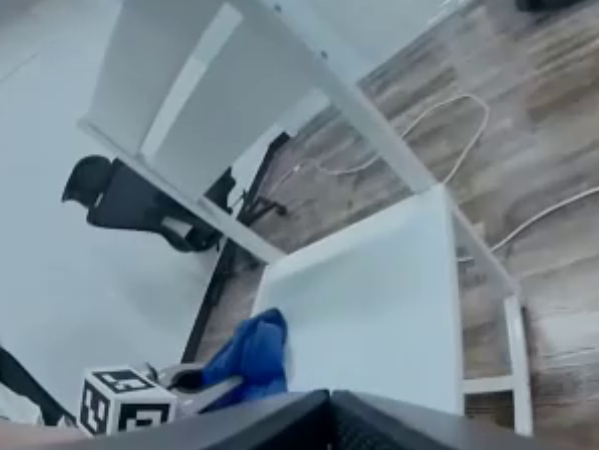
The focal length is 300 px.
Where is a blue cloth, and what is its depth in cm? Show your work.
Location: (252, 354)
Opposite edges: (204, 369), (282, 349)
Apparent size = √((282 − 204)² + (369 − 349)²) = 81 px
Actual size ≈ 11.2 cm
Depth = focal length × actual size ÷ apparent size = 300 × 11.2 ÷ 81 = 41.5 cm
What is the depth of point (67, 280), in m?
1.411
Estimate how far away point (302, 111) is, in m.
2.674
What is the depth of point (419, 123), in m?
1.342
